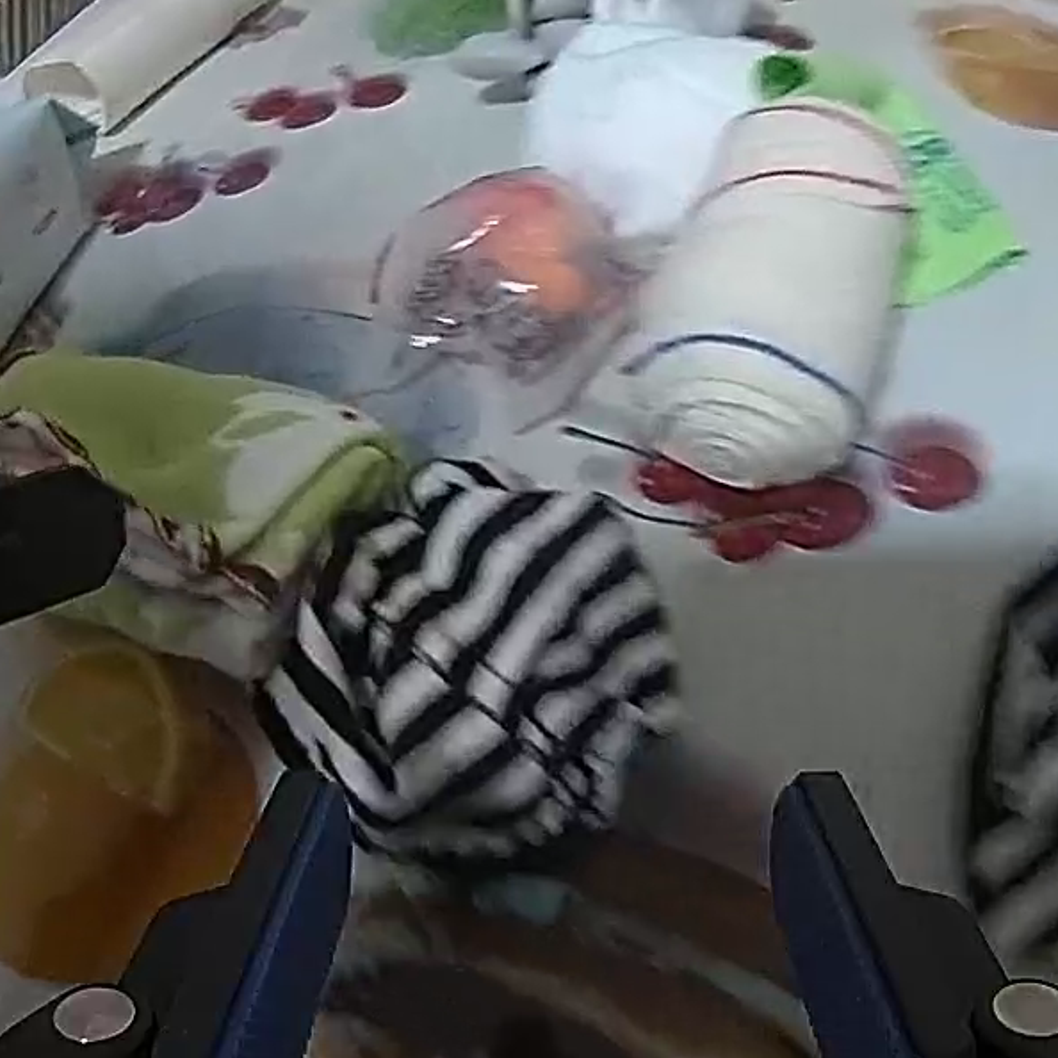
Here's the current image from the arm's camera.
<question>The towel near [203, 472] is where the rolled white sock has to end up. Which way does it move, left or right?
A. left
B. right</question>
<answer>A. left</answer>
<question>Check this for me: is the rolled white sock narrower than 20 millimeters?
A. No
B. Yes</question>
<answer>A. No</answer>
